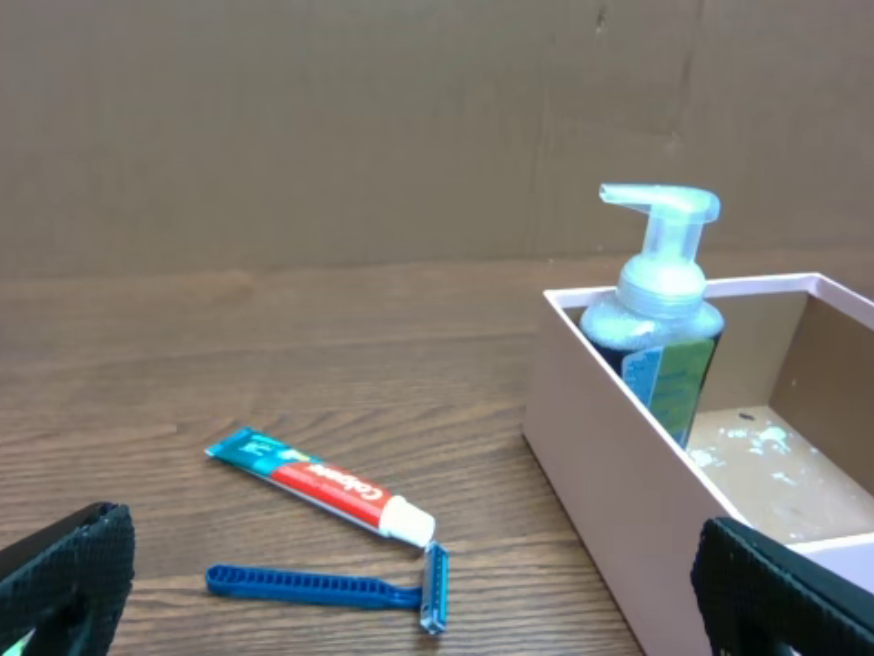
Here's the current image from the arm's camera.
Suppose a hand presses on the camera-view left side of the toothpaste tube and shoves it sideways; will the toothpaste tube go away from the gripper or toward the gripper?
Toward the gripper.

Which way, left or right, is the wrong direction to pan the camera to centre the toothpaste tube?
Right.

